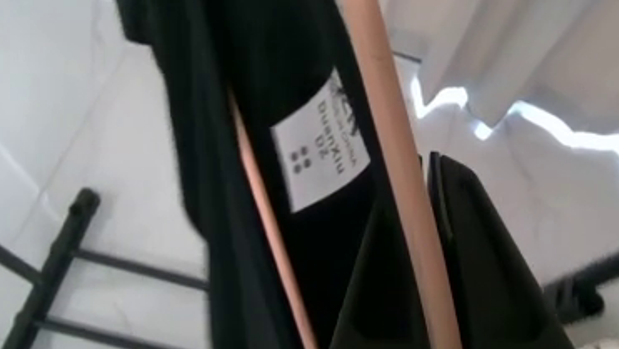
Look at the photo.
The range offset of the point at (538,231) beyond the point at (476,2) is 0.19 meters.
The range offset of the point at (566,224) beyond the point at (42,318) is 0.17 meters.
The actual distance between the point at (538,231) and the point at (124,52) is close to 1.07 meters.
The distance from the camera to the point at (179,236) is 1.18 meters.
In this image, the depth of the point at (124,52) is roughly 1.35 meters.
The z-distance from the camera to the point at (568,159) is 1.32 meters.
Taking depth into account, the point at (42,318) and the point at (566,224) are 1.15 meters apart.
